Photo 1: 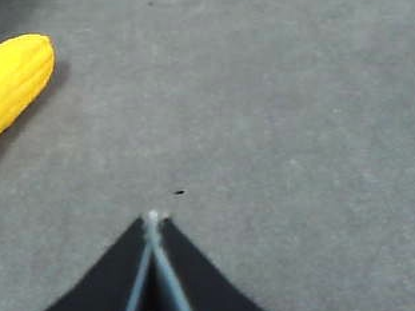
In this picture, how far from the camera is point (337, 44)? 446 mm.
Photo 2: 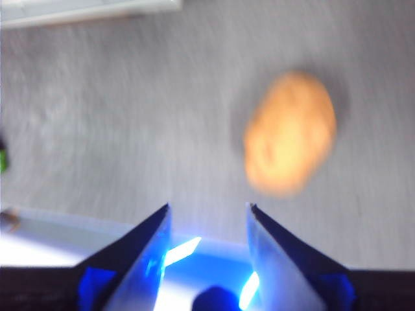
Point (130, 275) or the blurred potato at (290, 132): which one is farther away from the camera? The blurred potato at (290, 132).
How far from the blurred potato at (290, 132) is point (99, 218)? 273 mm.
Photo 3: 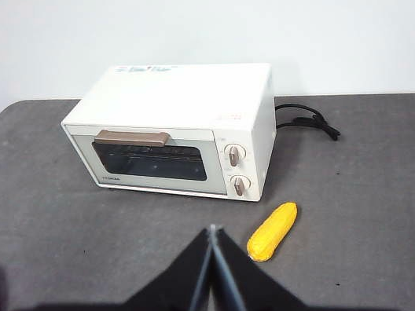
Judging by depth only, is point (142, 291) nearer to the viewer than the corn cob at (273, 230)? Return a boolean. True
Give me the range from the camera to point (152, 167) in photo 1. 332 mm.
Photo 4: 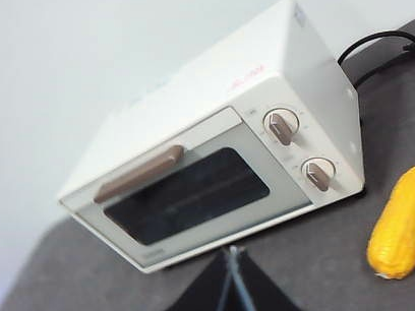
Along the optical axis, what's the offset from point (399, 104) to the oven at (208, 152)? -107 mm.
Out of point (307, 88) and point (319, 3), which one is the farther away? Point (319, 3).
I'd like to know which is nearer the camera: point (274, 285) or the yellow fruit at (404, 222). Point (274, 285).
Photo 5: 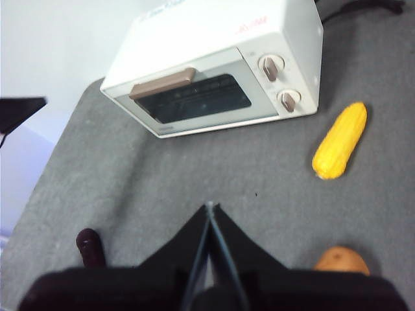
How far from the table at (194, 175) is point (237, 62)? 257 mm.
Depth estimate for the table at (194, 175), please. 595 mm.
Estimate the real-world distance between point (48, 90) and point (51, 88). 27 mm.
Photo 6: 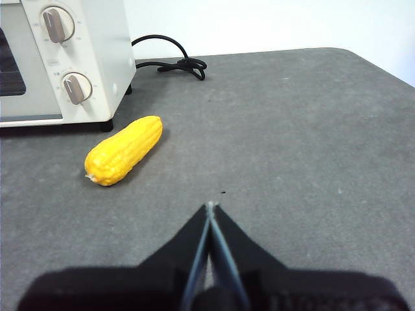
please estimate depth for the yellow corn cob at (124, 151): 327 mm.
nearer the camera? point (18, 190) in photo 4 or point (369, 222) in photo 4 Point (369, 222) in photo 4.
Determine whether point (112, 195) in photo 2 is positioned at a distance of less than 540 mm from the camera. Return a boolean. True
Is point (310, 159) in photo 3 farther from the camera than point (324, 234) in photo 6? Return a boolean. True
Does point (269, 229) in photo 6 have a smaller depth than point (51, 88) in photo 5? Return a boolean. True
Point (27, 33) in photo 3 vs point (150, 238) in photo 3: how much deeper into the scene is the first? 326 mm.
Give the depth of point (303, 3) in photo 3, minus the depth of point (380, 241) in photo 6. 530 mm.
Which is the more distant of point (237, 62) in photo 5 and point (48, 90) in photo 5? Point (48, 90) in photo 5.
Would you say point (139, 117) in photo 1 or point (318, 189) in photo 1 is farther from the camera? Point (139, 117) in photo 1.
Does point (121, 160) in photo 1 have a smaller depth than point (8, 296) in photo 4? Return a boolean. True
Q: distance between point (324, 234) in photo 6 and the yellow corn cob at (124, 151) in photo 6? 222 mm.
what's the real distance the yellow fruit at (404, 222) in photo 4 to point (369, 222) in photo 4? 80 mm.
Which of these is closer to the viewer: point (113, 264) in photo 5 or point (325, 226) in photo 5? Point (325, 226) in photo 5.
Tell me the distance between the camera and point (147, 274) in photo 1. 109 mm.
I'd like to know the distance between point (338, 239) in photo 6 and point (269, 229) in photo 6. 60 mm.
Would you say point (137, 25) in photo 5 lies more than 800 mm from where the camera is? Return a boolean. False
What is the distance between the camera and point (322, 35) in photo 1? 458 mm.
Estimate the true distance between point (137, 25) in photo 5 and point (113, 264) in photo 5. 494 mm.
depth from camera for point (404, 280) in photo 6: 224 mm.
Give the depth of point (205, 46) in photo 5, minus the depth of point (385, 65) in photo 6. -365 mm.
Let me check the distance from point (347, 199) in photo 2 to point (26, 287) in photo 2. 259 mm.
